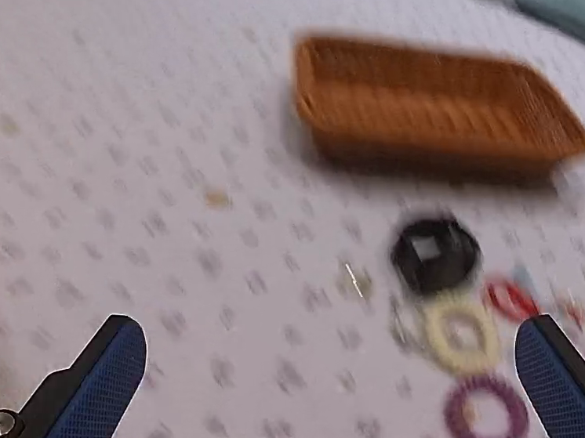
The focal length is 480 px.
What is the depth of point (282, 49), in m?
0.59
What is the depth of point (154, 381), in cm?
23.1
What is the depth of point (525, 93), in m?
0.54
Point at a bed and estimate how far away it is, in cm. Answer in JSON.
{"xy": [94, 135], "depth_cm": 38.3}
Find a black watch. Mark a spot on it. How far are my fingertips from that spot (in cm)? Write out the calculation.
Where the fingertips would meet: at (333, 309), depth ≈ 13.1 cm
Black watch: at (435, 256), depth ≈ 30.8 cm
Ahead = object depth − fingertip depth = 30.8 − 13.1 = 17.7 cm
Right of the fingertips ≈ 6.6 cm
Down from the fingertips ≈ 1.3 cm
Straight-line distance = √(ahead² + right² + down²) = √(17.7² + 6.6² + 1.3²) = 18.9 cm
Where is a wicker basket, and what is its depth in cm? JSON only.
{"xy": [435, 107], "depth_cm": 52.8}
